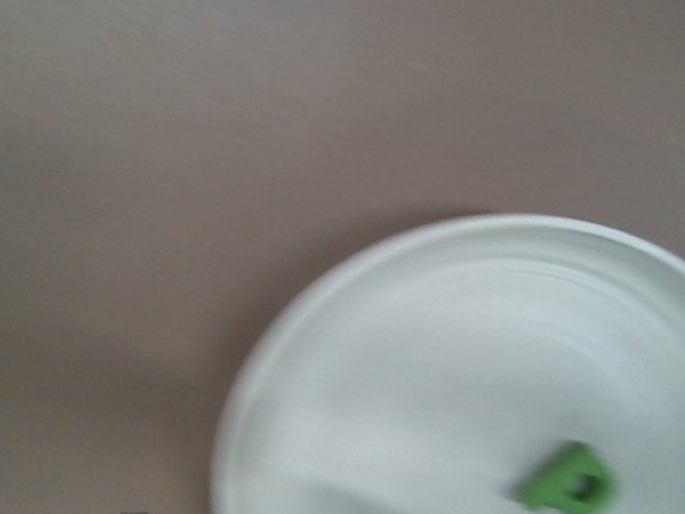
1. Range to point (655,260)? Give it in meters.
0.205 meters.
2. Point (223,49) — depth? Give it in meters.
0.229 meters.
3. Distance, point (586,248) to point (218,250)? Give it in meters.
0.127 meters.
